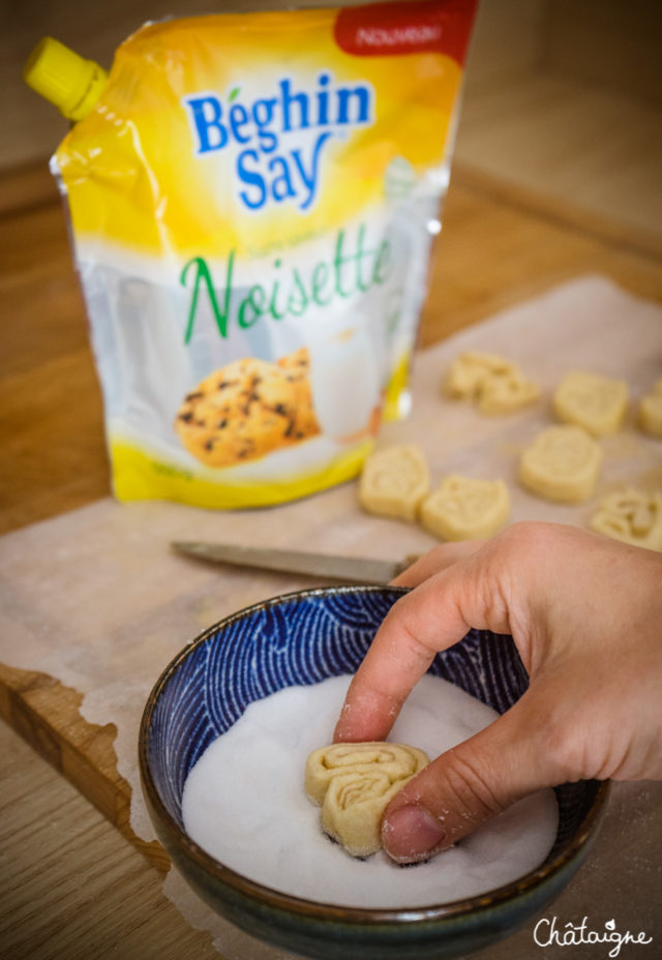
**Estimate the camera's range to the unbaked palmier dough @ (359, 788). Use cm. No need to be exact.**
43 cm.

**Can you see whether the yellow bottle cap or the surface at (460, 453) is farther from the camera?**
The surface at (460, 453).

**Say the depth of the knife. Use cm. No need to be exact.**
57 cm.

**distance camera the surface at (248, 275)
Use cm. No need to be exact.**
58 cm.

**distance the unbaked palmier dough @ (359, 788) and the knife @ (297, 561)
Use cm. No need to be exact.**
15 cm.

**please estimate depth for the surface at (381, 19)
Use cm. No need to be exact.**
57 cm.

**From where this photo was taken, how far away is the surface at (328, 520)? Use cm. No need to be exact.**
62 cm.

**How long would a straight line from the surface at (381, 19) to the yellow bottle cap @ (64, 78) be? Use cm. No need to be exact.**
13 cm.

